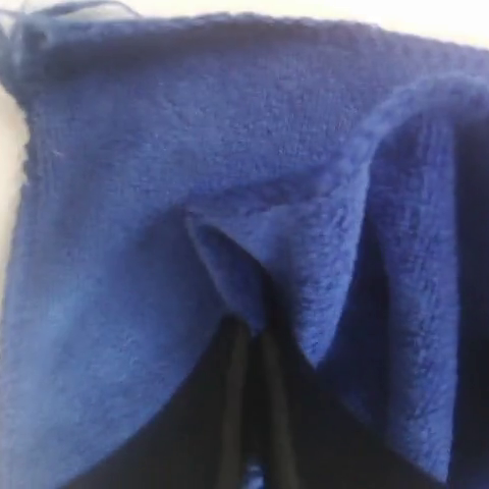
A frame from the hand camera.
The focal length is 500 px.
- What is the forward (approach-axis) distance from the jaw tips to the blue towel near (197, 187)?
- 0.6 inches
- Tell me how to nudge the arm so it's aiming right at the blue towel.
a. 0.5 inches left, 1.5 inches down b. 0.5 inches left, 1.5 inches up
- b
